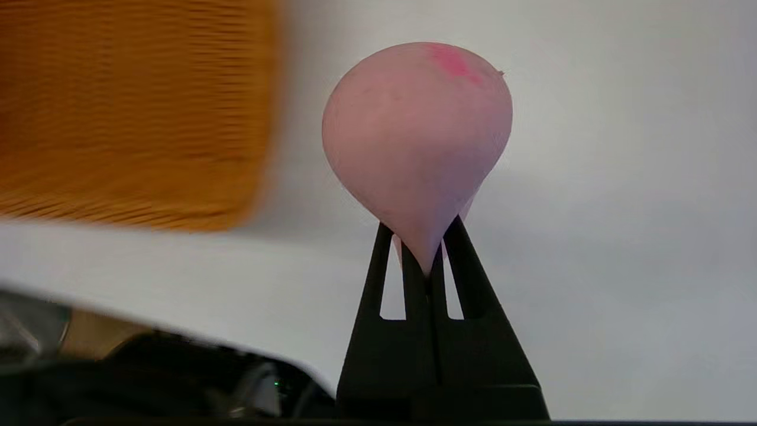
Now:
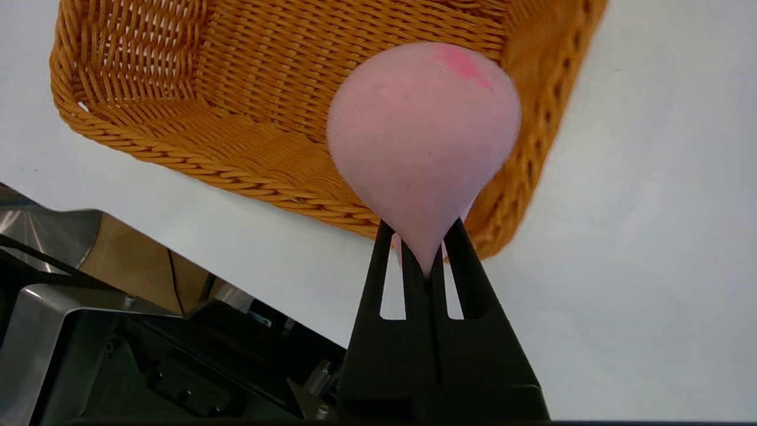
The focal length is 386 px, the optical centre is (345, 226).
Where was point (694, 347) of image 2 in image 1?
[562, 243]
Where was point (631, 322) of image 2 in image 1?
[491, 238]
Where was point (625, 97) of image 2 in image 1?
out of view
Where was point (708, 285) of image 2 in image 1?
[559, 172]
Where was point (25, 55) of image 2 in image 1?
out of view
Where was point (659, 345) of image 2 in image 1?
[527, 253]
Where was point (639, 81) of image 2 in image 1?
out of view
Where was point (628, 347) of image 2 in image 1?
[495, 266]
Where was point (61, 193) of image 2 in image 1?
out of view
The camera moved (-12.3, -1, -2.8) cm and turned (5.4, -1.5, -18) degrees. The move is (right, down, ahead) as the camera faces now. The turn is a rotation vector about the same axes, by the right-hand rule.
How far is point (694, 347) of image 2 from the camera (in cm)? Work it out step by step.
Match in image 1: (562, 243)
Lens distortion: too large to triangulate
Estimated depth ≈ 26.8 cm
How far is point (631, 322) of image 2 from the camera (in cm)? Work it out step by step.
Match in image 1: (491, 238)
Lens distortion: too large to triangulate
Estimated depth ≈ 27.1 cm
